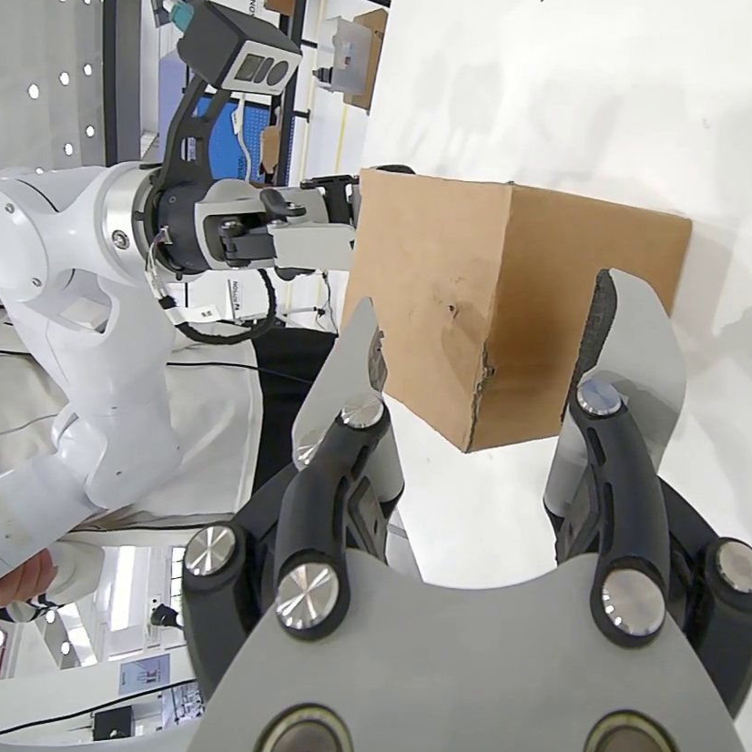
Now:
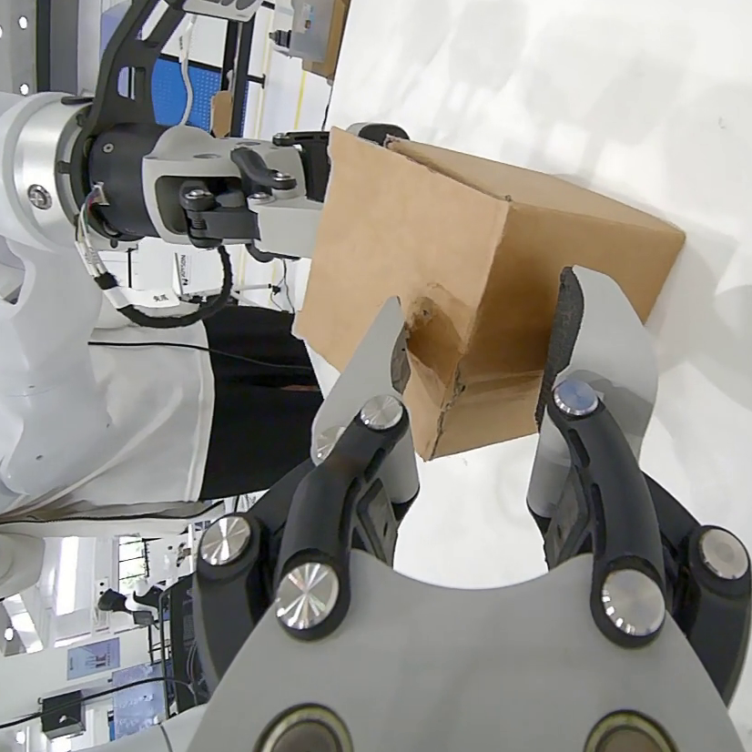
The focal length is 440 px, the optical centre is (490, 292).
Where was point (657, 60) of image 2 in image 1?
[650, 79]
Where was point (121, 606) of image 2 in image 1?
[172, 622]
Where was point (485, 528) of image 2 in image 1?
[510, 525]
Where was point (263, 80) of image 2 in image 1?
[308, 115]
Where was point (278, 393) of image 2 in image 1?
hidden
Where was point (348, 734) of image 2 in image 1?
on the gripper
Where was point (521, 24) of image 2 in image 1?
[532, 53]
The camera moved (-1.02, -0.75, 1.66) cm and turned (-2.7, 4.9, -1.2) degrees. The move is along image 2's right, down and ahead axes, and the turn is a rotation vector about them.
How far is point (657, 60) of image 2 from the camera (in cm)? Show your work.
Match in image 1: (650, 79)
Lens distortion: too large to triangulate
Depth by eye ≈ 15.8 cm
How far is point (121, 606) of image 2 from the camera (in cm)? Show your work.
Match in image 1: (172, 622)
Lens distortion: too large to triangulate
Depth by eye ≈ 278.0 cm
